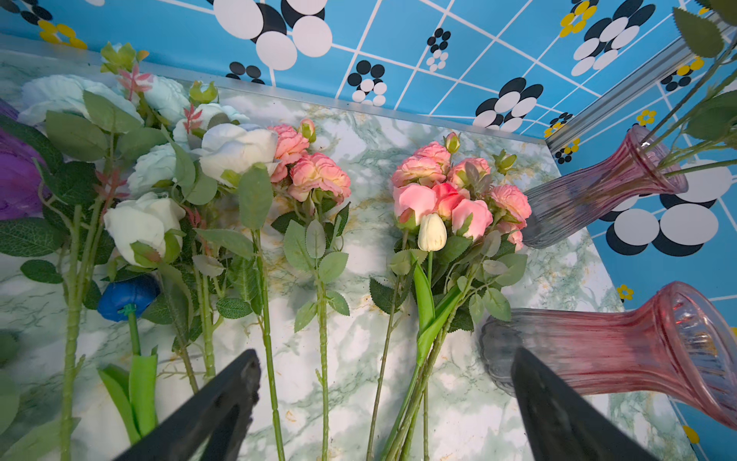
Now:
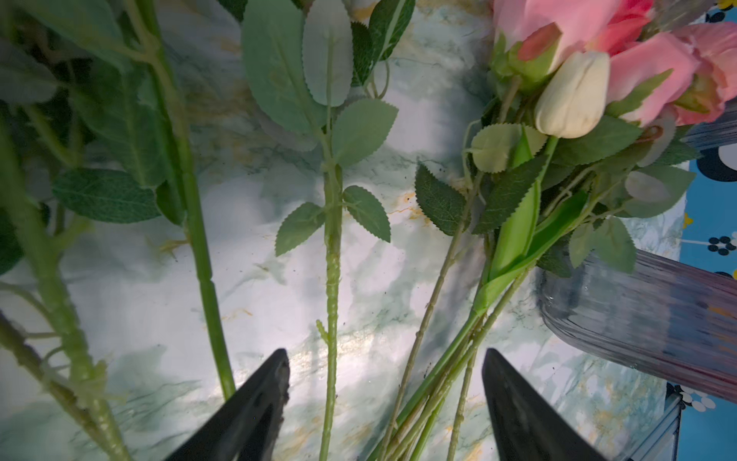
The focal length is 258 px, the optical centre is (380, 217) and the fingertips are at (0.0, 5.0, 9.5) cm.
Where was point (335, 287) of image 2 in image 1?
[325, 348]
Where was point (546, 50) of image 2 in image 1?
[410, 217]
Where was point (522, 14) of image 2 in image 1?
[399, 205]
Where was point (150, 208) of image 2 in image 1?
[246, 311]
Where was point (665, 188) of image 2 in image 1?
[505, 265]
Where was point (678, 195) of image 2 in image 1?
[521, 268]
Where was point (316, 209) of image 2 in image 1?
[313, 304]
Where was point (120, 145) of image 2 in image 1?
[240, 286]
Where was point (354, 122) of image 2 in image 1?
[328, 262]
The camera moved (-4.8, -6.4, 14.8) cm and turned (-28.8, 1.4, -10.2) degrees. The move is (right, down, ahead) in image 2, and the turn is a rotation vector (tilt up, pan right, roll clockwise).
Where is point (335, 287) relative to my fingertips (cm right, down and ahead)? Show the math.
In image 1: (325, 348)
Lens distortion: small, but non-square pixels can throw off triangulation
Depth by eye ~ 14.1 cm
Right of the camera ~ -2.5 cm
Down from the camera ~ 3.6 cm
From the fingertips = (right, down, depth) - fingertips = (-2.5, 3.6, 14.1) - (0.0, 5.0, 9.5) = (-2.5, -1.4, 4.6) cm
Would closing now pinch that exact spot? no
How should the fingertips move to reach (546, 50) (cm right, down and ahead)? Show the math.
In image 1: (410, 217)
Lens distortion: small
With the camera's turn undone = (410, 217) rotated by (28.8, -1.4, 10.2) degrees = (419, 82)
Parallax in x = 419 - 546 = -127 px
Pixels from centre = 419 - 380 = 39 px
Depth = (focal length * move right - pixels from centre * move ahead) / parallax = (258 * (-4.8) - 39 * 14.8) / (-127) = (-1238.4 - 577.2) / (-127) = -1815.6 / (-127) = 14.3 cm
Right of the camera ~ 9.2 cm
Down from the camera ~ -8.6 cm
From the fingertips = (right, down, depth) - fingertips = (9.2, -8.6, 14.3) - (0.0, 5.0, 9.5) = (9.2, -13.6, 4.8) cm
Would closing now pinch that exact spot? no
